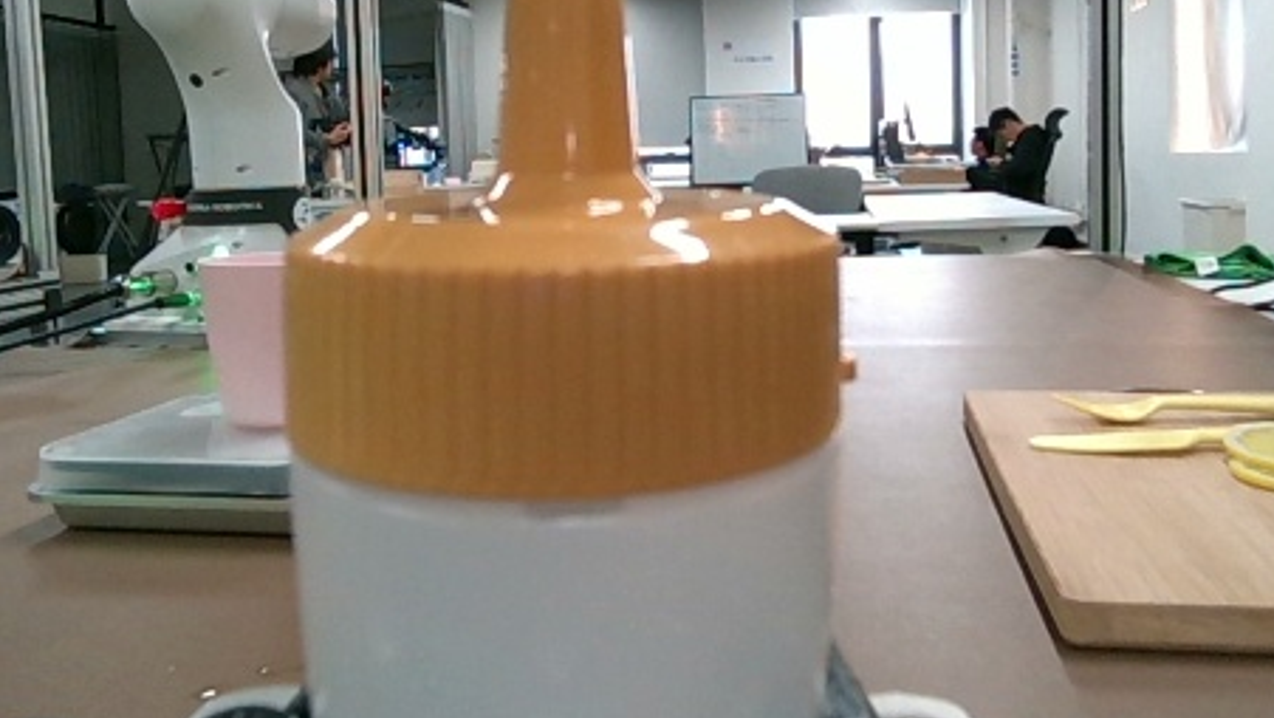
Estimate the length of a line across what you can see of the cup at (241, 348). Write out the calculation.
Actual span ≈ 8.8 cm
Opposite edges: (241, 252), (241, 425)
Span in the image = 425 - 252 = 173 px
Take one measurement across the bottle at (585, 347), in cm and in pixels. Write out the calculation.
Actual span ≈ 4.8 cm
Opposite edges: (289, 347), (837, 347)
Span in the image = 837 - 289 = 548 px
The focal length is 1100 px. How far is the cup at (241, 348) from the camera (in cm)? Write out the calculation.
Distance = focal length · actual span / span in the image = 1100 · 8.8 / 173 = 56.0 cm
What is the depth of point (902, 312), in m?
1.14
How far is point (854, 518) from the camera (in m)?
0.50
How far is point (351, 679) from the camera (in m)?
0.09
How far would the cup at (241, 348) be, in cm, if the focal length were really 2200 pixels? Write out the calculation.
Distance = focal length · actual span / span in the image = 2200 · 8.8 / 173 = 111.9 cm
